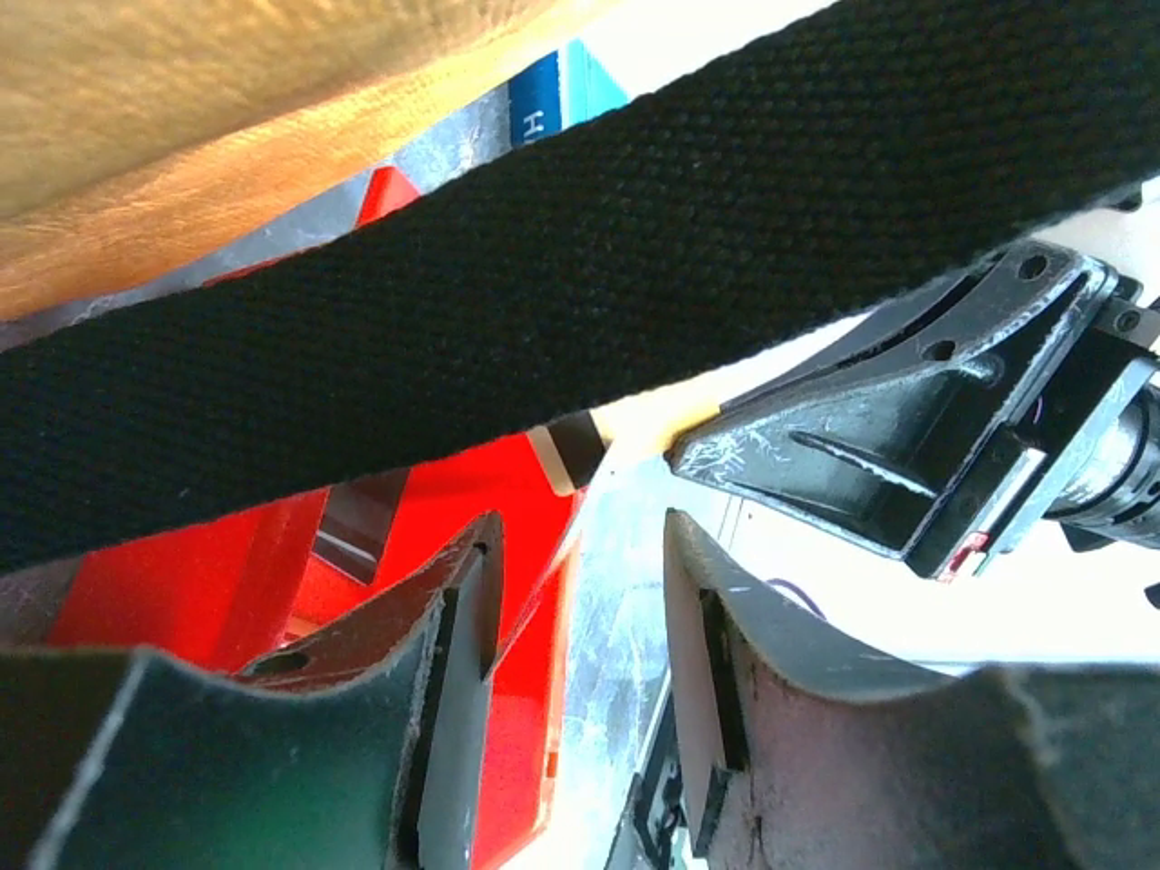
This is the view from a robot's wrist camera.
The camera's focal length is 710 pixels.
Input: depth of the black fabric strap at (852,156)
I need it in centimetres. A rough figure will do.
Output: 7 cm
